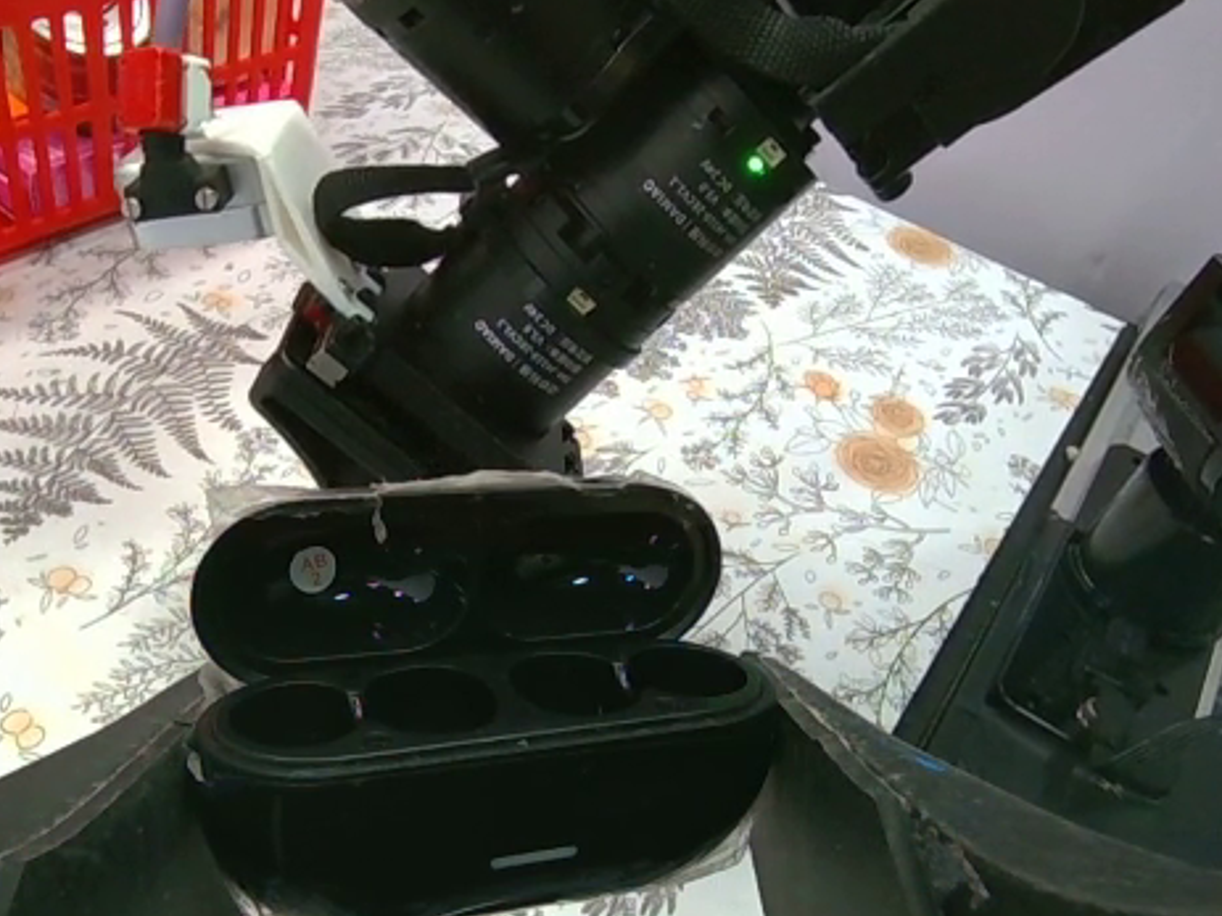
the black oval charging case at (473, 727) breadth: 6.1 cm
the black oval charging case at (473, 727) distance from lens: 11.3 cm
